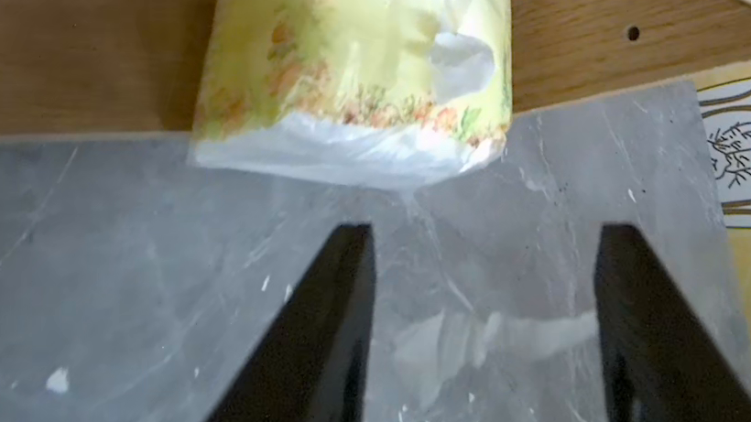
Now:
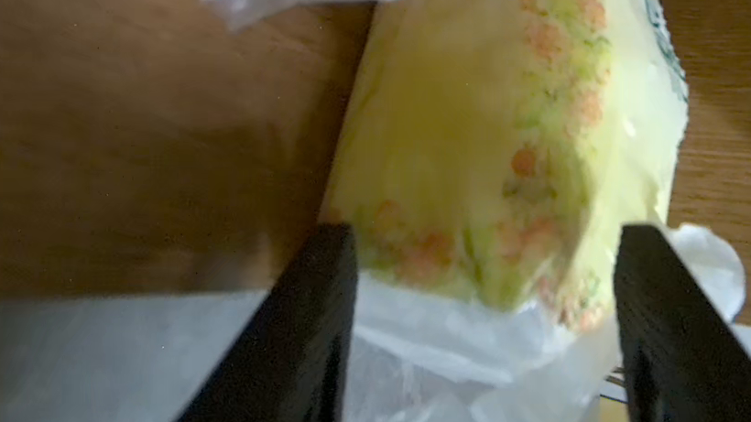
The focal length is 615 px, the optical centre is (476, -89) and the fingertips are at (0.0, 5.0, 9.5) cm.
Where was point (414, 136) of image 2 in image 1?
[230, 43]
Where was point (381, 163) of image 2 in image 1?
[218, 65]
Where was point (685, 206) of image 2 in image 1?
[571, 17]
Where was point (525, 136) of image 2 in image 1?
[278, 17]
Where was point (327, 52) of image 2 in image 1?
out of view
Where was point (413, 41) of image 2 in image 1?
out of view
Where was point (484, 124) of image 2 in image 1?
[259, 19]
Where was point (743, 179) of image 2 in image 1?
out of view
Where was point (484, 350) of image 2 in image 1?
[297, 154]
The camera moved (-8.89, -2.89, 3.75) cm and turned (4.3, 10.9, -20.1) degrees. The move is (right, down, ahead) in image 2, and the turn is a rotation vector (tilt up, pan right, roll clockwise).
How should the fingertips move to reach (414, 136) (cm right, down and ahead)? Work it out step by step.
Same point in image 1: (230, 43)
Lens distortion: small
Corrected for the turn = (230, 43) rotated by (-4.3, -10.9, 20.1) degrees = (34, -18)
Parallax in x = 34 - 414 = -380 px
Pixels from centre = 34 - 476 = -442 px
Depth = (focal length × move right - pixels from centre × move ahead) / parallax = (615 × (-8.89) - (-442) × 3.75) / (-380) = (-5467.35 - (-1657.5)) / (-380) = -3809.85 / (-380) = 10.0 cm
Right of the camera ≈ -1.0 cm
Down from the camera ≈ 3.4 cm
Offset = (right, down, depth) - fingertips = (-1.0, 3.4, 10.0) - (0.0, 5.0, 9.5) = (-1.0, -1.6, 0.5) cm
Between the fingers? maybe
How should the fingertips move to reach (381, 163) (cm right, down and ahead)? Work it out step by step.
Same point in image 1: (218, 65)
Lens distortion: small
Corrected for the turn = (218, 65) rotated by (-4.3, -10.9, 20.1) degrees = (9, 1)
Parallax in x = 9 - 381 = -372 px
Pixels from centre = 9 - 476 = -467 px
Depth = (focal length × move right - pixels from centre × move ahead) / parallax = (615 × (-8.89) - (-467) × 3.75) / (-372) = (-5467.35 - (-1751.25)) / (-372) = -3716.1 / (-372) = 10.0 cm
Right of the camera ≈ -1.5 cm
Down from the camera ≈ 3.8 cm
Offset = (right, down, depth) - fingertips = (-1.5, 3.8, 10.0) - (0.0, 5.0, 9.5) = (-1.5, -1.2, 0.5) cm
Between the fingers? maybe
